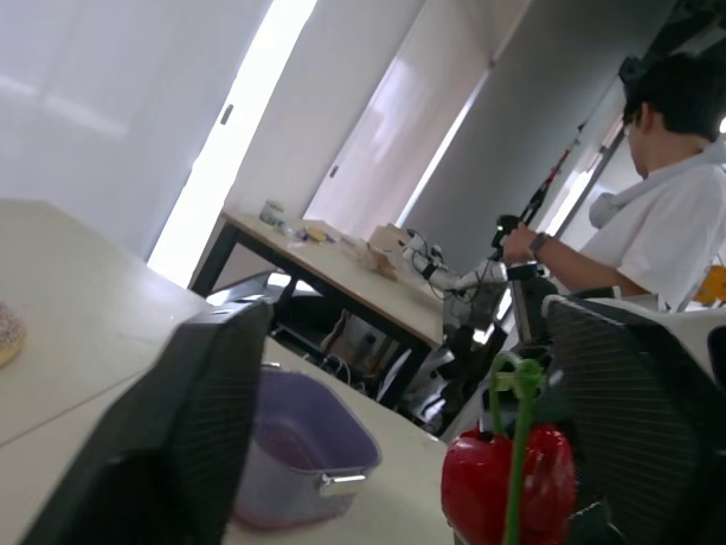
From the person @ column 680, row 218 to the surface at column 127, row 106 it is one hundred twenty centimetres.
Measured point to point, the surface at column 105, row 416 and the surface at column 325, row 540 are forty-one centimetres apart.
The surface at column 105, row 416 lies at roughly six centimetres from the camera.
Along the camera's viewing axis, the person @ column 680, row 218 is ninety-two centimetres out.
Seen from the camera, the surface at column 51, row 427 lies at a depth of thirty-seven centimetres.
